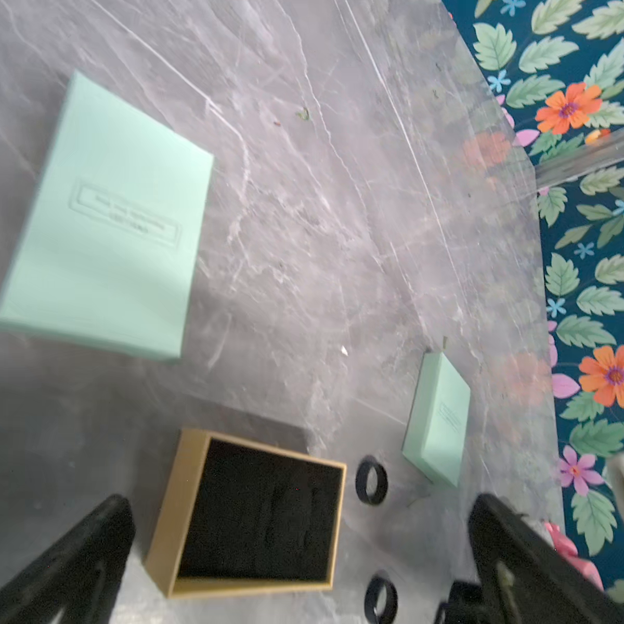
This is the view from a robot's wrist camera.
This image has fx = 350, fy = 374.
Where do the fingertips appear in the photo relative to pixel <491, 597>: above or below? above
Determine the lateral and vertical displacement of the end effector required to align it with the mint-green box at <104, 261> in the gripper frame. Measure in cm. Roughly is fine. 6 left, 5 up
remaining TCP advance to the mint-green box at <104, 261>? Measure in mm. 42
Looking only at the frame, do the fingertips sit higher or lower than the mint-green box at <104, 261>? lower
